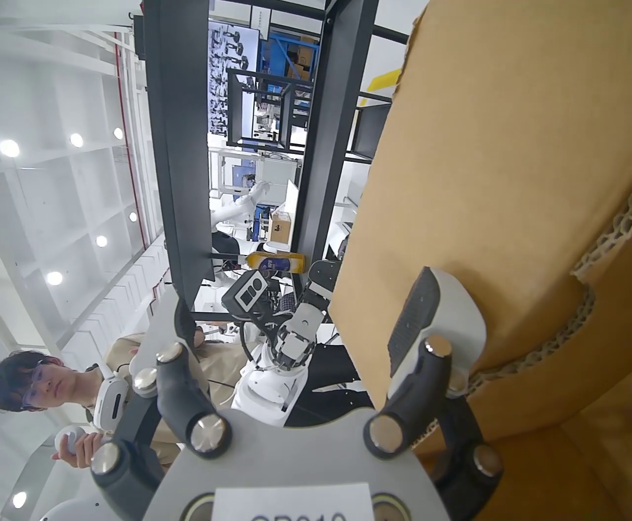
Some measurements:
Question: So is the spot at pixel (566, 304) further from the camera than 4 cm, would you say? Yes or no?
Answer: Yes

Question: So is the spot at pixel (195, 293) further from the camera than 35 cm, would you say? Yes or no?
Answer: Yes

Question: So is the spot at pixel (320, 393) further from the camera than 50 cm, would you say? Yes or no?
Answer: Yes

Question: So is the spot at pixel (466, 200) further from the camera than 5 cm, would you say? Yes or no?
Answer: Yes

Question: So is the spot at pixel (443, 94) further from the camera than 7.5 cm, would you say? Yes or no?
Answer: Yes

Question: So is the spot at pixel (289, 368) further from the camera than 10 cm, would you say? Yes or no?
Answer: Yes

